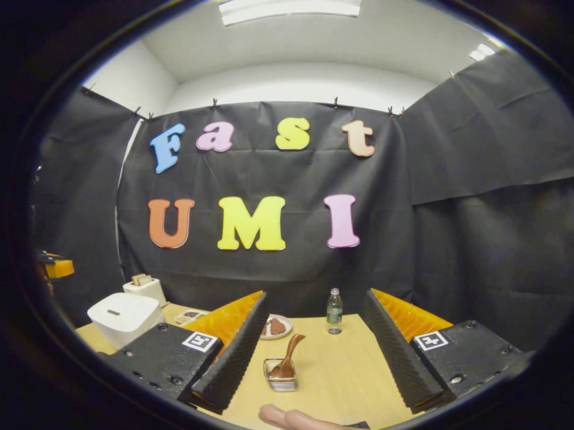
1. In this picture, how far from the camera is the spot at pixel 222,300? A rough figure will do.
89 cm.
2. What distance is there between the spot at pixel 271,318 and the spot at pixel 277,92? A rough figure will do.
146 cm.
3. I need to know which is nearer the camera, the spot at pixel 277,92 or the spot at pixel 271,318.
The spot at pixel 271,318.
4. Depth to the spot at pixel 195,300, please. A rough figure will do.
88 cm.
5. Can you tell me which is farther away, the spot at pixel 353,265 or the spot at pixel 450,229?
The spot at pixel 353,265.
